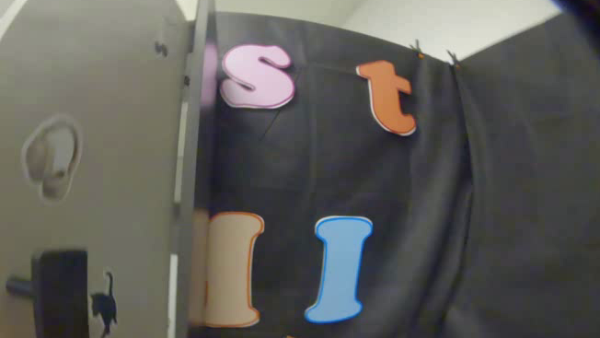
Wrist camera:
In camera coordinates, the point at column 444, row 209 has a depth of 0.825 m.
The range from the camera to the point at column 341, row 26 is 2.176 m.
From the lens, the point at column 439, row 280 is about 0.788 m away.
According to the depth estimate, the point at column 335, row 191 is 0.754 m from the camera.
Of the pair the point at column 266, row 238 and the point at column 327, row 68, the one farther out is the point at column 327, row 68.
